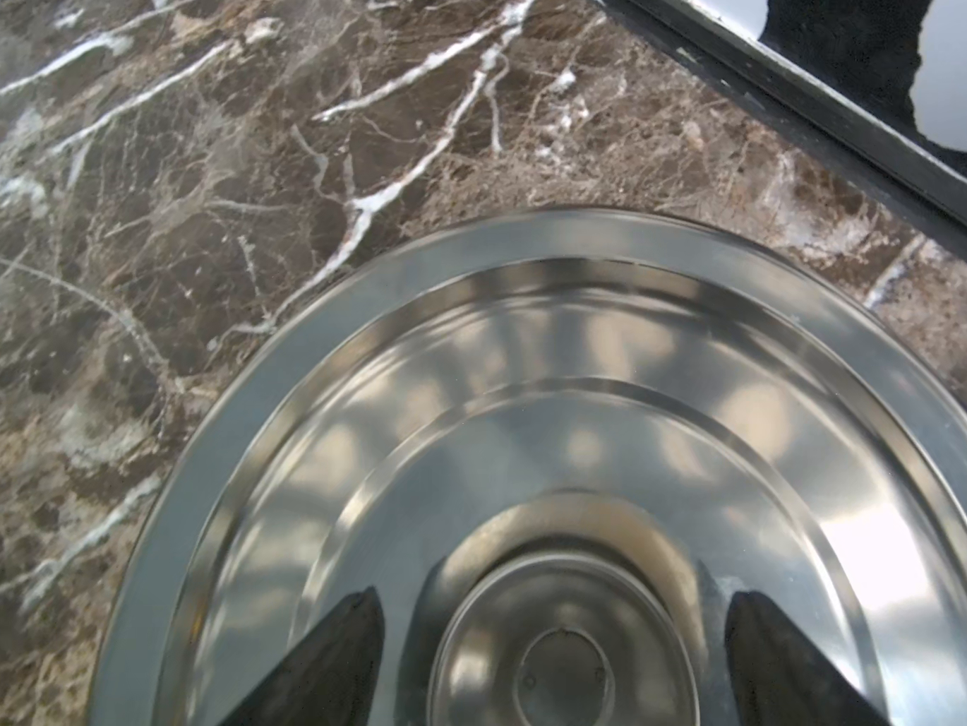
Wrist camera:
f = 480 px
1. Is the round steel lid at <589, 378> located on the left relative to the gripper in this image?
no
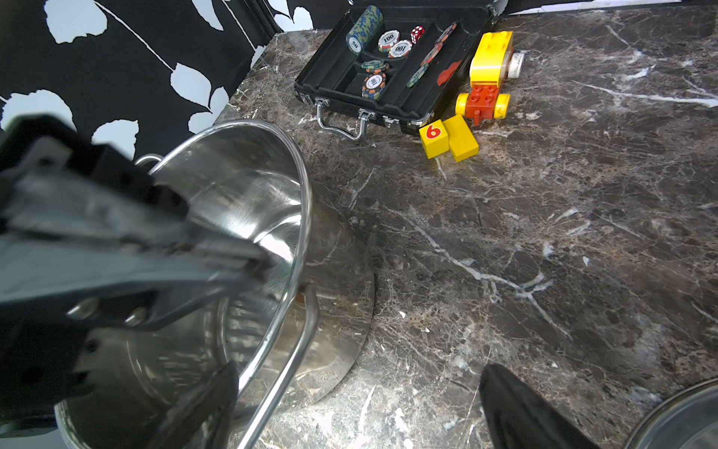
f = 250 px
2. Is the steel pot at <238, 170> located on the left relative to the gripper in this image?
yes
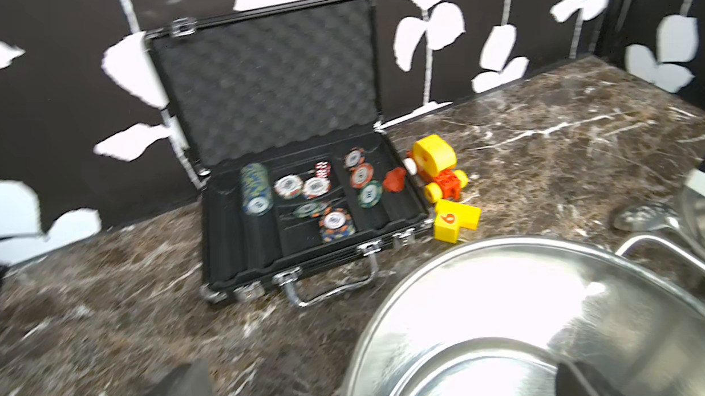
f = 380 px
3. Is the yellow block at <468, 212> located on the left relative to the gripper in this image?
no
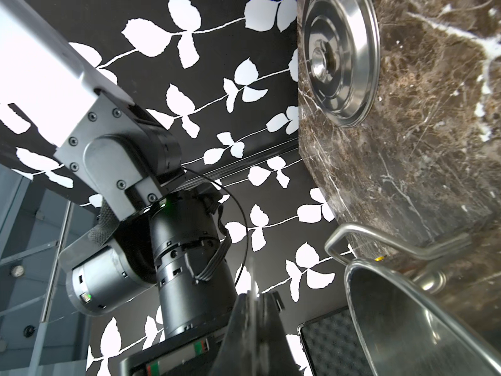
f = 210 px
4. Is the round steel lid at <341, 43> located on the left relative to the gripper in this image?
no
